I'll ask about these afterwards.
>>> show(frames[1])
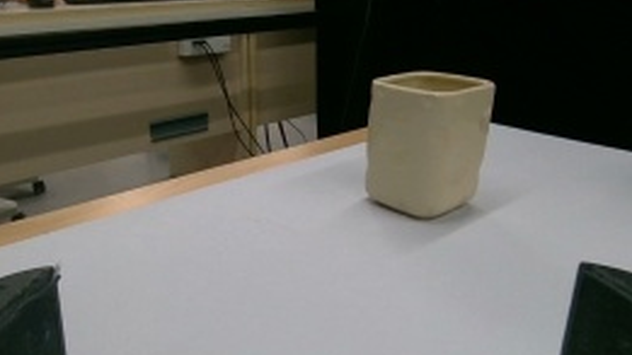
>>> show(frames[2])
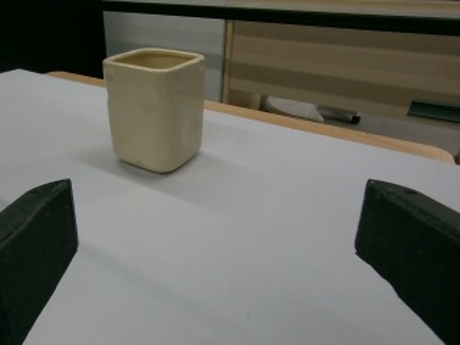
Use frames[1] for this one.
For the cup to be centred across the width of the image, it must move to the left.
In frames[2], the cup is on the left.
